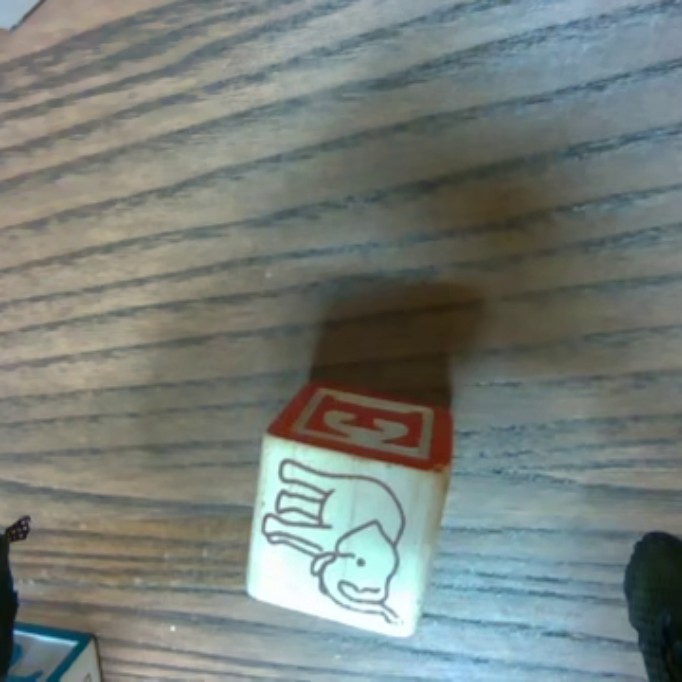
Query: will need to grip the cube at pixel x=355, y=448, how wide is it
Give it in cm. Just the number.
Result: 2.9
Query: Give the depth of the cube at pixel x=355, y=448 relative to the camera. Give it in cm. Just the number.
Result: 9.7
